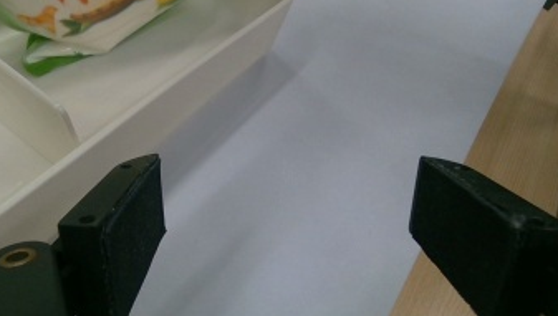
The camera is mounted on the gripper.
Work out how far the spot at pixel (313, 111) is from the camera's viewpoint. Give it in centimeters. 23.1 cm
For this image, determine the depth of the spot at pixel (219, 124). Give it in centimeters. 20.5 cm
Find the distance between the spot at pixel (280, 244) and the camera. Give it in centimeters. 17.5 cm
